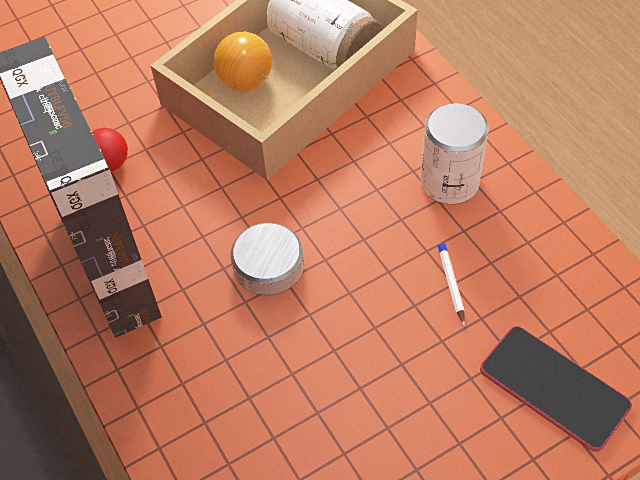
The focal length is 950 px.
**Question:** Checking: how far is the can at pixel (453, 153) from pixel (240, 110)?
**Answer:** approx. 32.5 centimeters

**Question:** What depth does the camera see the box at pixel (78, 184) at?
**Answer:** approx. 86.7 centimeters

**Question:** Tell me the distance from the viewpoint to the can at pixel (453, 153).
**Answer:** approx. 109.0 centimeters

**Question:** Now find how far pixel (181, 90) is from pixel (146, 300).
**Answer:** approx. 29.8 centimeters

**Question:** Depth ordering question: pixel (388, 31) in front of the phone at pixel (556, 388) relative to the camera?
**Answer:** no

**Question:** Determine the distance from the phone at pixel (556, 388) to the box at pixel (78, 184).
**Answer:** approx. 54.4 centimeters

